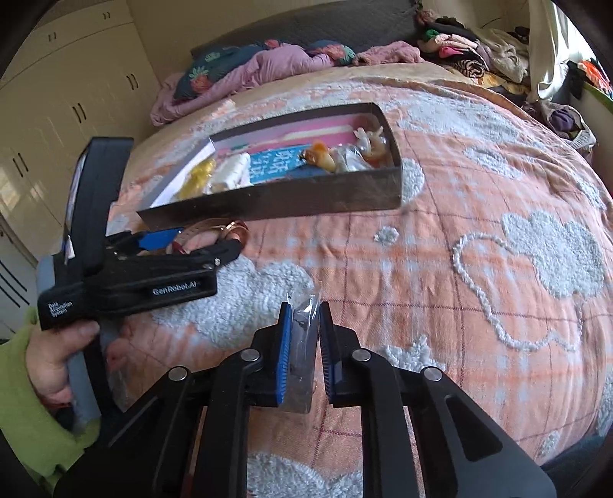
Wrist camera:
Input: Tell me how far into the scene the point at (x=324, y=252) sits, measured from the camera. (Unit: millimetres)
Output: around 182 millimetres
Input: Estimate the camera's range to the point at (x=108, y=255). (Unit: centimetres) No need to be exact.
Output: around 10 centimetres
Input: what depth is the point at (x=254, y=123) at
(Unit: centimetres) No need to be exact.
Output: around 36 centimetres
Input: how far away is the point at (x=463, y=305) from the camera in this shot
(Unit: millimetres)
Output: around 118 millimetres
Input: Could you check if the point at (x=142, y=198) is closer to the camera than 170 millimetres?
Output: no
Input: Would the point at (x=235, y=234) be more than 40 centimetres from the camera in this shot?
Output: no
